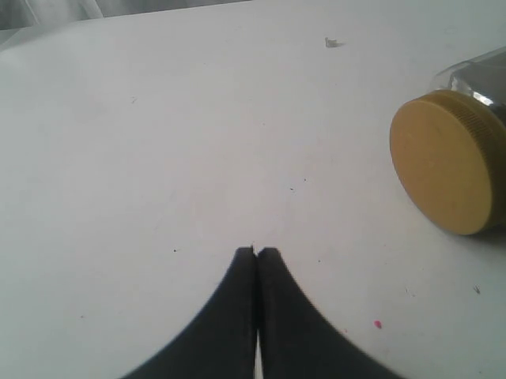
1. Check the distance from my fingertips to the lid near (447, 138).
161mm
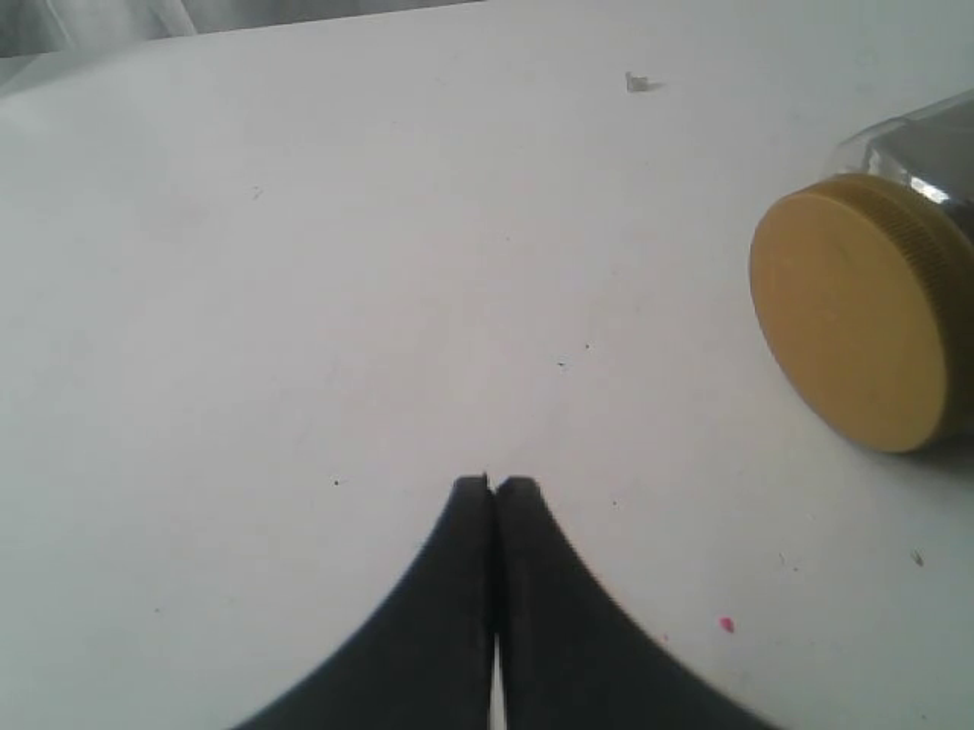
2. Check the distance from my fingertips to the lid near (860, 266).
161mm
